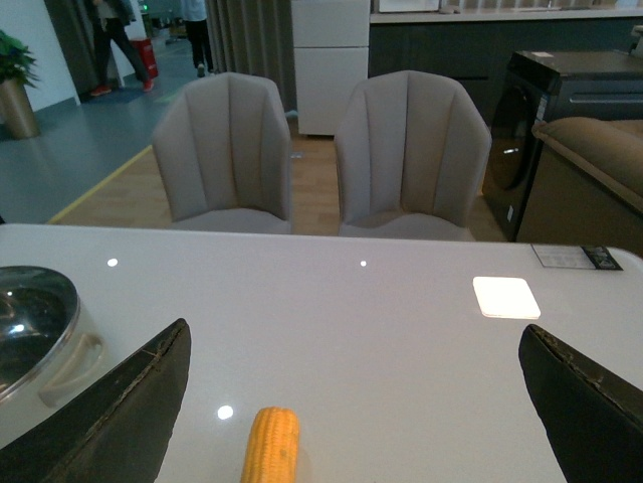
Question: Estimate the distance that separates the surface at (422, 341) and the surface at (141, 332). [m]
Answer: roughly 0.415m

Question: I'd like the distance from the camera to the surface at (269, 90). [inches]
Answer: roughly 45.8in

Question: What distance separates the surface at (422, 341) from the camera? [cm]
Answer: roughly 57.5cm

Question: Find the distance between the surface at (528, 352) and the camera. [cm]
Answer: roughly 9.6cm

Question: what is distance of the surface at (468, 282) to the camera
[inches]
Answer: roughly 27.3in

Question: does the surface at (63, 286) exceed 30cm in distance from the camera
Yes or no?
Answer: yes

